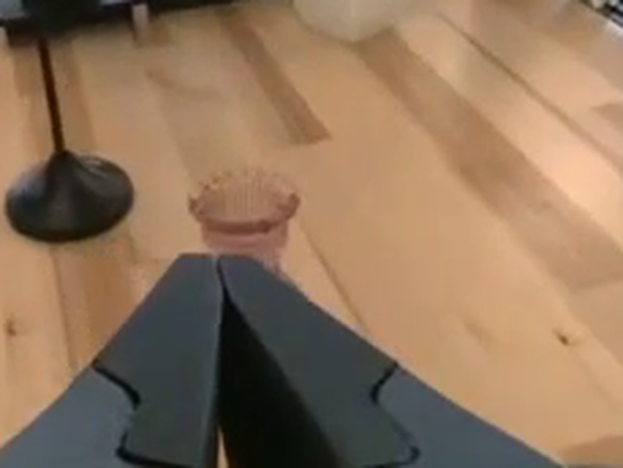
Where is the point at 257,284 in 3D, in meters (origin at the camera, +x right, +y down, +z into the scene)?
(-0.006, 0.005, 0.097)

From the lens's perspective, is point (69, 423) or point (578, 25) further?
point (578, 25)

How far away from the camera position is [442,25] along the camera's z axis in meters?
0.66

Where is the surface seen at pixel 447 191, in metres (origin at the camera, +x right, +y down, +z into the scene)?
(0.069, -0.023, 0.489)

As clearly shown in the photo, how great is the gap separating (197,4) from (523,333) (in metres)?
0.41

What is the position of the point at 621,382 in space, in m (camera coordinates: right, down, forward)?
(0.119, 0.057, 0.384)

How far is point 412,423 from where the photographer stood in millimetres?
69

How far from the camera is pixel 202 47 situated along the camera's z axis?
0.64m

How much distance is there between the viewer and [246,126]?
21.40 inches

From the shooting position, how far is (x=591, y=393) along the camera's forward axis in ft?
1.25

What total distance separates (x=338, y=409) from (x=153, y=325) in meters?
0.02

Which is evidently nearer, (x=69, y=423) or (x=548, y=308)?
(x=69, y=423)

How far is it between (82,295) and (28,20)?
11.80 inches

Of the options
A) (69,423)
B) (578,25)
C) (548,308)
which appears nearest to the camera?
(69,423)

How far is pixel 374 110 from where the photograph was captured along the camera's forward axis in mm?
560

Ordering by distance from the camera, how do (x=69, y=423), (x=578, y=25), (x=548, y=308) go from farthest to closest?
(x=578, y=25) > (x=548, y=308) > (x=69, y=423)

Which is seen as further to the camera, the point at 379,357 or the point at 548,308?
the point at 548,308

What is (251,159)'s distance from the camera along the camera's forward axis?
0.51 meters

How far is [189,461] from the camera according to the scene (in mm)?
61

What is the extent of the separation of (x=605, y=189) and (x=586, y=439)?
0.569 feet

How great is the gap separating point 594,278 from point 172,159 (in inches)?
9.00

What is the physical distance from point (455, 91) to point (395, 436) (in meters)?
0.53

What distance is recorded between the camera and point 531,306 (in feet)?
1.38
